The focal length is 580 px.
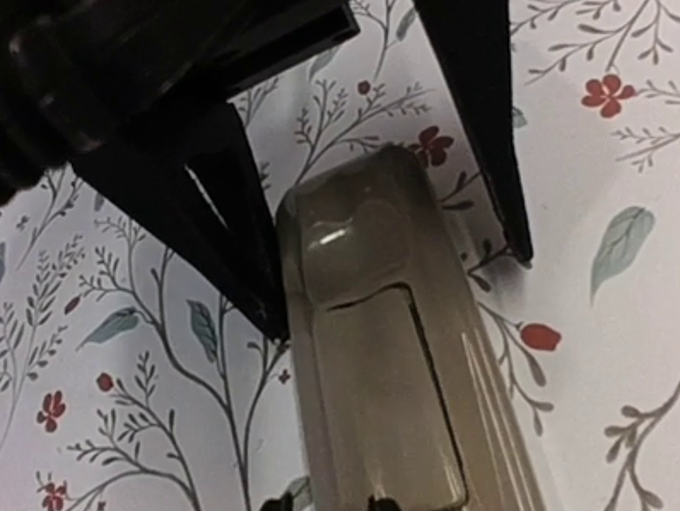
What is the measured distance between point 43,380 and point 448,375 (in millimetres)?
169

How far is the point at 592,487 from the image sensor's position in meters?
0.115

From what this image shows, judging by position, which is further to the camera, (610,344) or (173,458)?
(173,458)

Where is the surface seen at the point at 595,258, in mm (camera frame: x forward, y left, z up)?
(145, -68, -1)

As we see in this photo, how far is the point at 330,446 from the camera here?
120mm

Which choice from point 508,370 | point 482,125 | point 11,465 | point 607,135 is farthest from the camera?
point 11,465

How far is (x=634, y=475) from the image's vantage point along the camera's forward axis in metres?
0.112

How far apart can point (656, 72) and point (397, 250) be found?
110 mm

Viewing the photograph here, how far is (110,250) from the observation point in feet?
0.773

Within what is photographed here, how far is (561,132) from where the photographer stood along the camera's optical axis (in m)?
0.171

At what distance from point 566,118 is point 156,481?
0.560 ft

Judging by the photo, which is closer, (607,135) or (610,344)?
(610,344)

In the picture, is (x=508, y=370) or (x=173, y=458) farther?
(x=173, y=458)

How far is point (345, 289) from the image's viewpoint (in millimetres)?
143

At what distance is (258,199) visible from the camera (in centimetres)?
17.6

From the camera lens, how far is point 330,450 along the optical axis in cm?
12.0

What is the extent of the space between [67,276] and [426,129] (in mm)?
166

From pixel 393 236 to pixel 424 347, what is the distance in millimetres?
33

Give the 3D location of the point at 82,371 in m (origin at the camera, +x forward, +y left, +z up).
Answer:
(0.203, 0.097, -0.045)

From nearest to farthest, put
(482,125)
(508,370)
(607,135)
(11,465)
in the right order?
1. (482,125)
2. (508,370)
3. (607,135)
4. (11,465)

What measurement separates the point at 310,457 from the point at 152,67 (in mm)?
98

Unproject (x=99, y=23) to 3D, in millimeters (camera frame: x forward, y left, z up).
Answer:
(46, 21, 21)

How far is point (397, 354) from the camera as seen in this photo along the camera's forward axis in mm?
126
